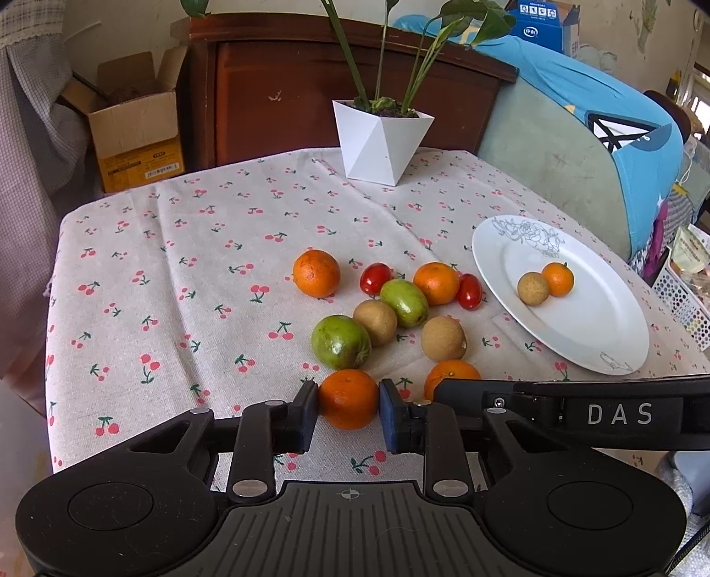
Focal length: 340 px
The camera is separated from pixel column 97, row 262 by 211 millimetres.
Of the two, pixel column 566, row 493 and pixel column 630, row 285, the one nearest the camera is pixel column 566, row 493.
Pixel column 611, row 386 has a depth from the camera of 73 millimetres.
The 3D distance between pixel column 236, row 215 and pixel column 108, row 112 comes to 277 millimetres.
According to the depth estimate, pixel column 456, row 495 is 56 millimetres from the camera.
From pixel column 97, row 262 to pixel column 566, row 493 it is 298 millimetres.
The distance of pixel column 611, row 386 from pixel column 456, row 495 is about 56 millimetres.
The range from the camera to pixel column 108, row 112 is 318 millimetres.
